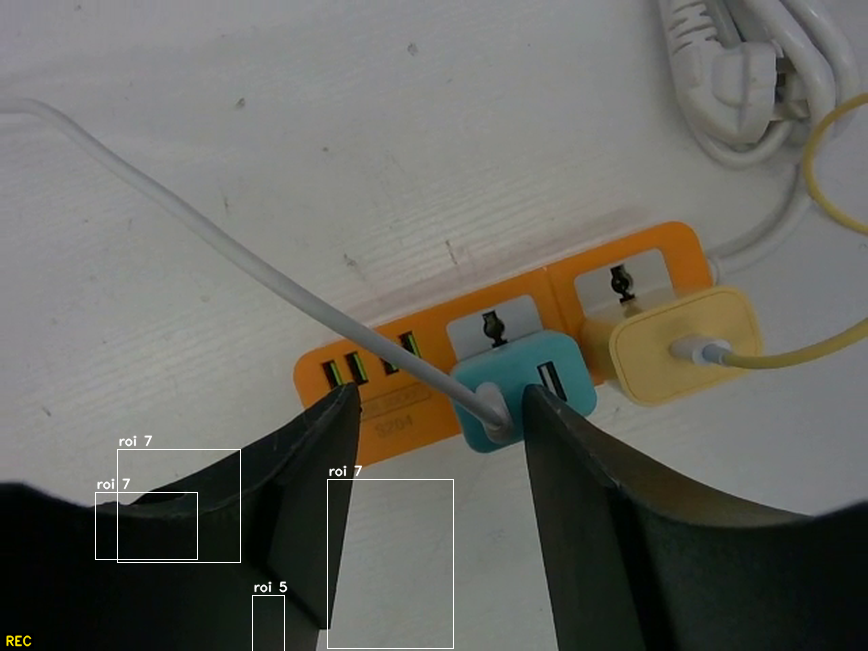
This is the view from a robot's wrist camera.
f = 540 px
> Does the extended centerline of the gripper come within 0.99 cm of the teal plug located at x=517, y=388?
no
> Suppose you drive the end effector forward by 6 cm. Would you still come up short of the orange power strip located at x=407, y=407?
no
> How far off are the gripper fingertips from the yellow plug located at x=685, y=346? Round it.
7 cm
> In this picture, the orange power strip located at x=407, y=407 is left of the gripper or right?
left
